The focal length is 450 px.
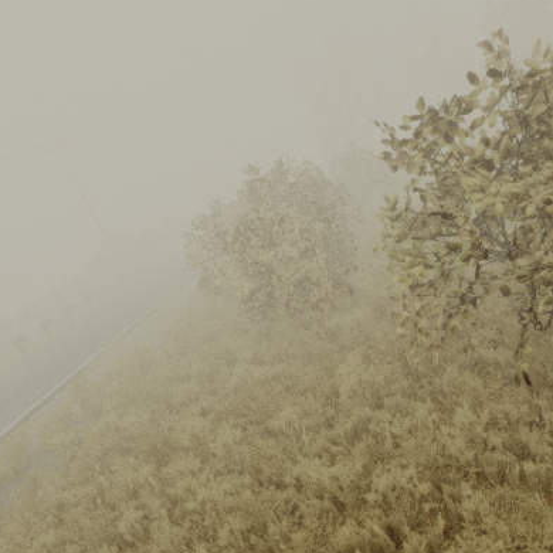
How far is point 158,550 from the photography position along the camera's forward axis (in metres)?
4.59

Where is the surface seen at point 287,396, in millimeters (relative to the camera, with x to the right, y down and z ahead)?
(148, 1937, 7114)

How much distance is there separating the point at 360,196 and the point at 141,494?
1808 centimetres

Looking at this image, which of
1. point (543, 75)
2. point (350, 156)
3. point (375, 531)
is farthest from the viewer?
point (350, 156)

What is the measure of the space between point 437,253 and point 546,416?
7.32 ft

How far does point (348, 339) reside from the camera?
8364 millimetres

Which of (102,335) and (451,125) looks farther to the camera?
(102,335)

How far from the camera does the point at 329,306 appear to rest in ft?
33.0

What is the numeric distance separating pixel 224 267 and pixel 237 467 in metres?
9.00

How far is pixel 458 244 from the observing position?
4554 millimetres

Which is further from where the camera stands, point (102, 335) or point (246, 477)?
point (102, 335)

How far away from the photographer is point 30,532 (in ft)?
18.8

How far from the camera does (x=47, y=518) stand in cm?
646

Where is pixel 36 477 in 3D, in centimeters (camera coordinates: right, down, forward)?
(-462, 385, 794)

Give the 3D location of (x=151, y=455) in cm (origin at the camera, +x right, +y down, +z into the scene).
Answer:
(-211, 300, 711)

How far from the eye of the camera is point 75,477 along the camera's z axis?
6.76m

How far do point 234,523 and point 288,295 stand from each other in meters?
5.59

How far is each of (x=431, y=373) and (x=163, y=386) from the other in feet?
19.1

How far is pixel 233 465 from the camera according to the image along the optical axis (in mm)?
5922

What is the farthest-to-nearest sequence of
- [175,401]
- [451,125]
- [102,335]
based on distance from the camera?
[102,335] > [175,401] > [451,125]

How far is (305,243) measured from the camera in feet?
34.4

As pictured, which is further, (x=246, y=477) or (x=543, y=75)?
(x=246, y=477)

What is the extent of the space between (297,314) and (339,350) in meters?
2.28
